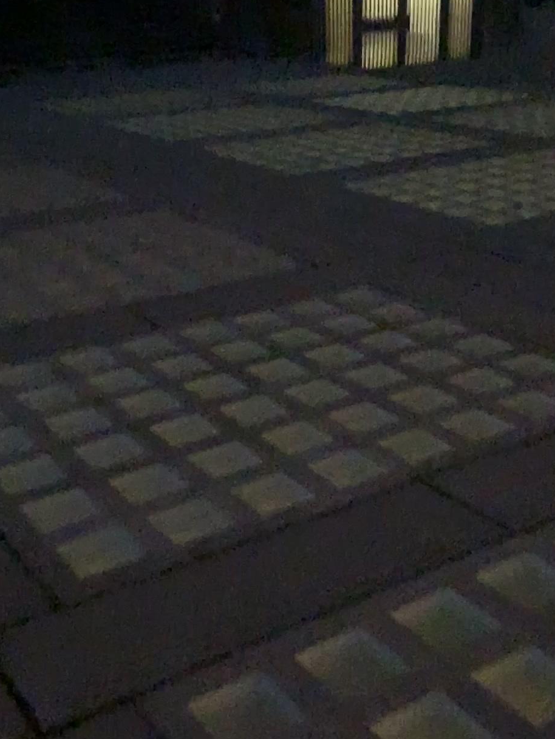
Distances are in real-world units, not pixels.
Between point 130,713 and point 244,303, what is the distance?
2.74m

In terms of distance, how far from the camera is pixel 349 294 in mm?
4588

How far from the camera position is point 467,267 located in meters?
4.99

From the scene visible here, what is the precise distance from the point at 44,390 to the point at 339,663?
188cm

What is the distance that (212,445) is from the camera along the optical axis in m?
3.16

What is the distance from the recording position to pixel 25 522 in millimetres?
2696

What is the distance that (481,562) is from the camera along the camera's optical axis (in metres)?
2.45

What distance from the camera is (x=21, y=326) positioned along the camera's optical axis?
14.0 ft

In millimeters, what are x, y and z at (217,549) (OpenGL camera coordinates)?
(-161, -478, -2556)

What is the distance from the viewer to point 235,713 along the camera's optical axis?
1.95 metres

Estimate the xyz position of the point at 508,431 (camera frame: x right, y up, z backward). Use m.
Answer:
(0.76, -0.20, -3.19)

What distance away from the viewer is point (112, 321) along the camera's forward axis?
14.1 ft

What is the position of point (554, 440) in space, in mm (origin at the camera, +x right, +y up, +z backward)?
(893, -228, -3113)

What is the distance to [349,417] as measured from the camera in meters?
3.33

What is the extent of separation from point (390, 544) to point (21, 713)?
1045 mm
